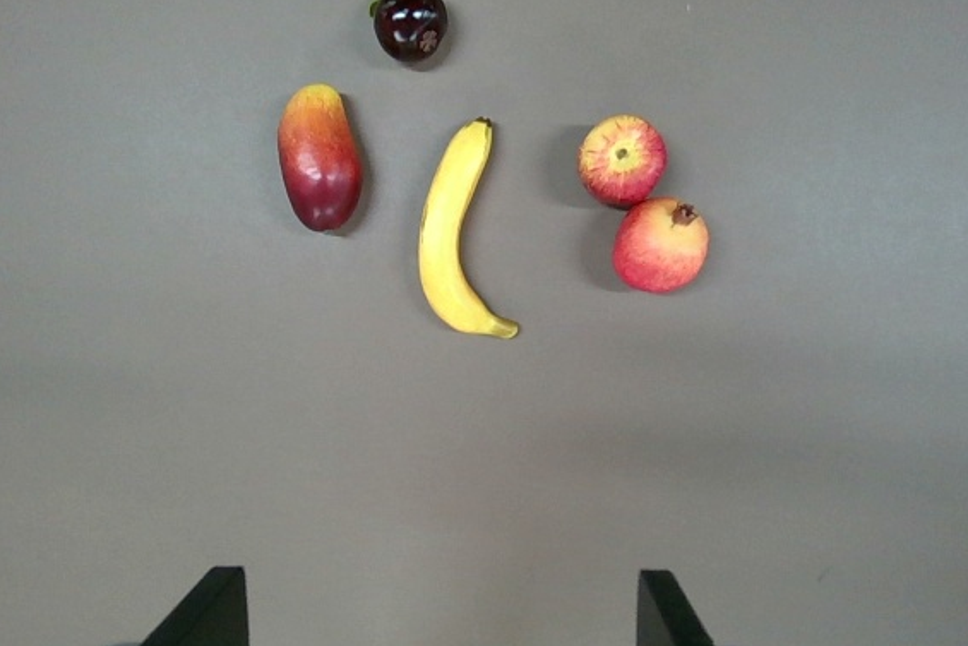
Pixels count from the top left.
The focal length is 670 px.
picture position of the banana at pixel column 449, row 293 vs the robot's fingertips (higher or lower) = higher
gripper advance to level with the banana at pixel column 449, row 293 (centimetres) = 43
